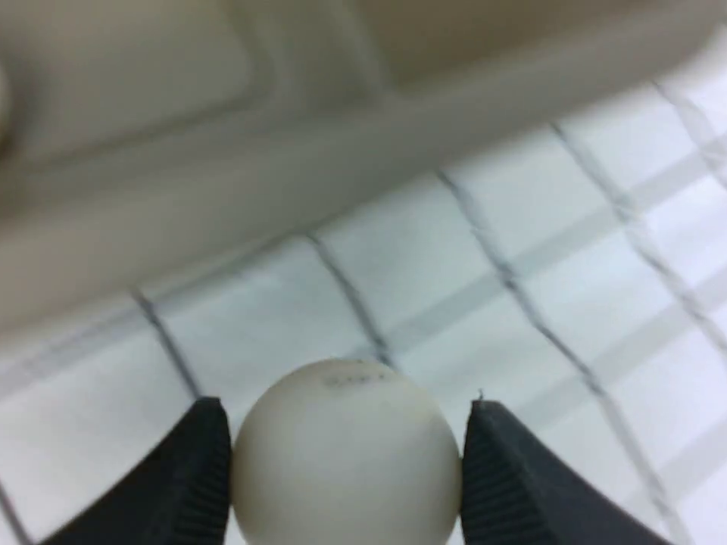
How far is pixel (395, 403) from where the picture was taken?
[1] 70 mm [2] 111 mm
[2]
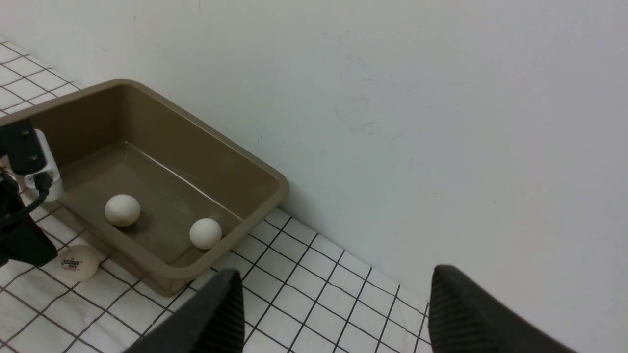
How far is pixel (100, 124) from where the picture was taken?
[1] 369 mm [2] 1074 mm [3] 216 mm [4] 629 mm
[4]
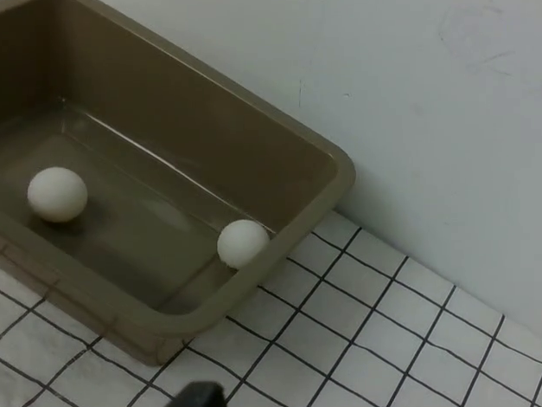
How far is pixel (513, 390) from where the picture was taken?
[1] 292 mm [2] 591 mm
[2]
